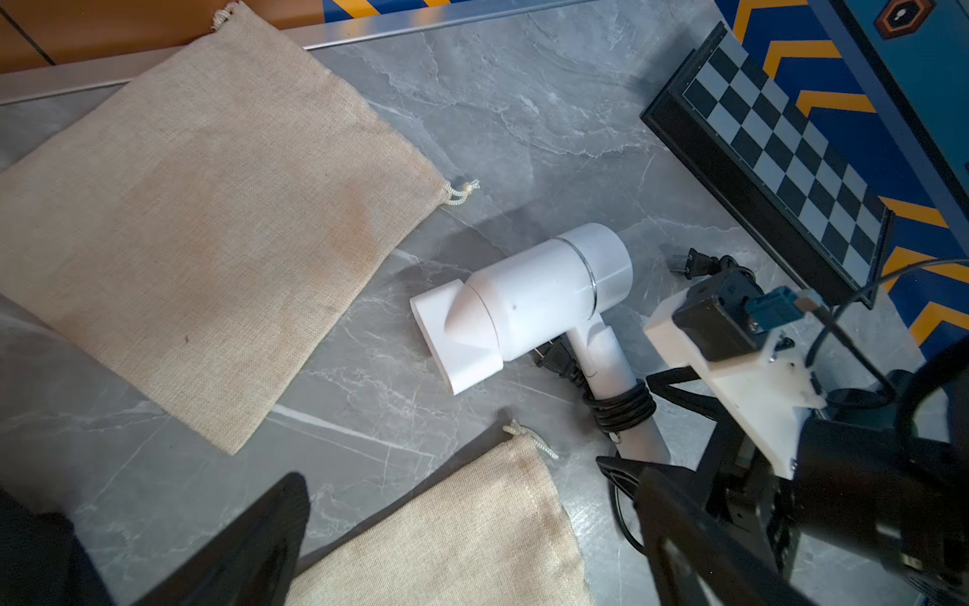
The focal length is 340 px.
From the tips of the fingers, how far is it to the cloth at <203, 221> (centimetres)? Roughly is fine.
25 centimeters
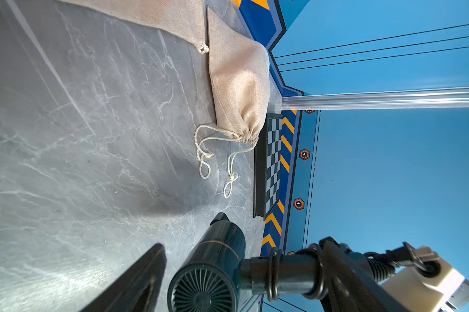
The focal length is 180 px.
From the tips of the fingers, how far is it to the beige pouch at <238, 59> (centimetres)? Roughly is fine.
32 centimeters
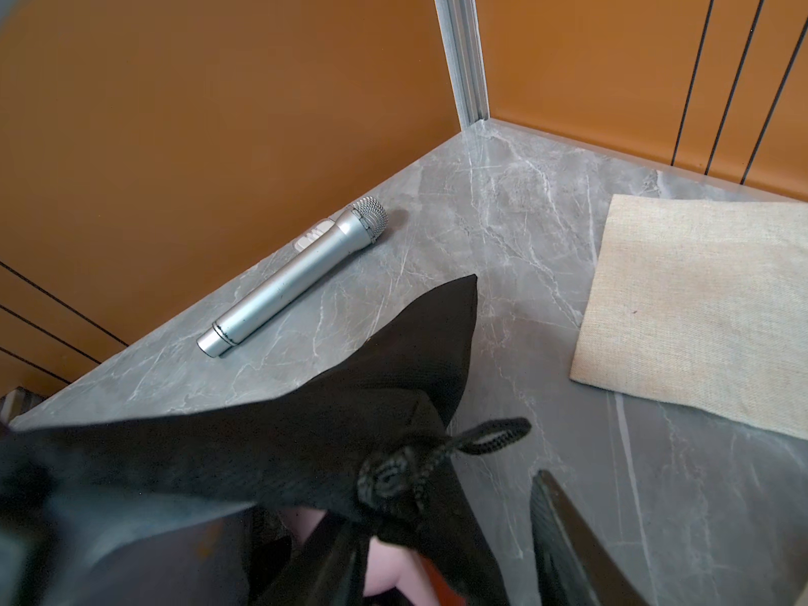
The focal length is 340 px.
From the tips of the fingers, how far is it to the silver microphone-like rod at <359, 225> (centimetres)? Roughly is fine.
33 centimeters
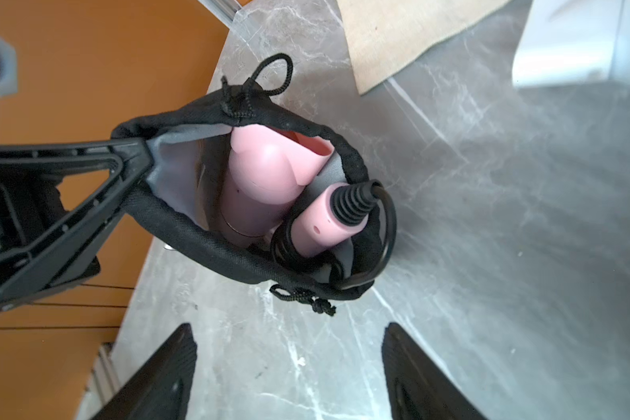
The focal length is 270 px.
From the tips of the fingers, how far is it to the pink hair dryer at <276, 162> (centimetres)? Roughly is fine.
9 centimeters
